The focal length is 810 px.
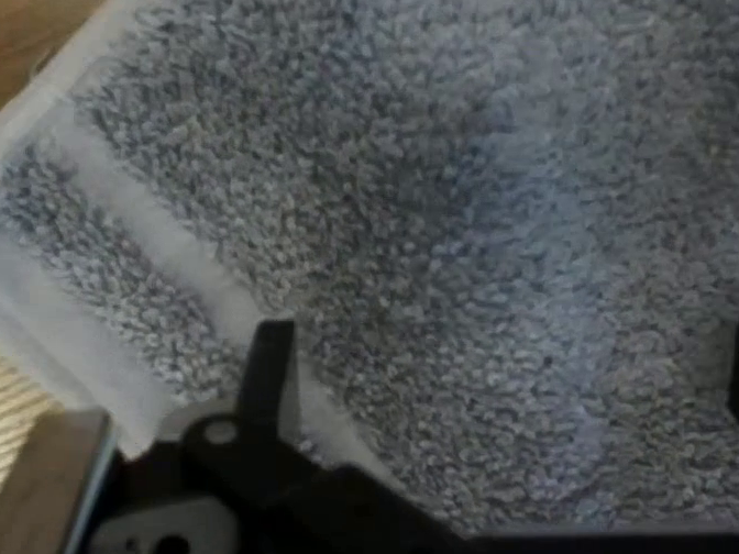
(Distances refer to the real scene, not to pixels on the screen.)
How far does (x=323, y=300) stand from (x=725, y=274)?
0.08 meters

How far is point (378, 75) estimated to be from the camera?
0.499ft

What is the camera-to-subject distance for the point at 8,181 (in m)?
0.17

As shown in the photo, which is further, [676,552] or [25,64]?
[25,64]

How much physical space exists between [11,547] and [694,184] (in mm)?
129

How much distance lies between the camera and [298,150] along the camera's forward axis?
160 millimetres

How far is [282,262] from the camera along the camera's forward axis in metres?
0.17

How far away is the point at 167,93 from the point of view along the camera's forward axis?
159 millimetres

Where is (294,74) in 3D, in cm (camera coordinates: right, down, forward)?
(-1.4, -3.9, 15.4)

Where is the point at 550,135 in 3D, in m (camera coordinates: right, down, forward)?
(0.035, -0.027, 0.153)

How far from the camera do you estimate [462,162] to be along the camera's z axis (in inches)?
6.13

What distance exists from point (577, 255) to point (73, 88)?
107mm

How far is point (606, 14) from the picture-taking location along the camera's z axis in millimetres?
146

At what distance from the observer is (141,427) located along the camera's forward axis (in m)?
0.18

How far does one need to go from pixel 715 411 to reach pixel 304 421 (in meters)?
0.09

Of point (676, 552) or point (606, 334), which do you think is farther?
point (606, 334)

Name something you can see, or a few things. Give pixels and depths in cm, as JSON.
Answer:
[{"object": "towel", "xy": [493, 172], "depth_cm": 15.6}]

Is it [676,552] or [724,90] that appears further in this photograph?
[724,90]
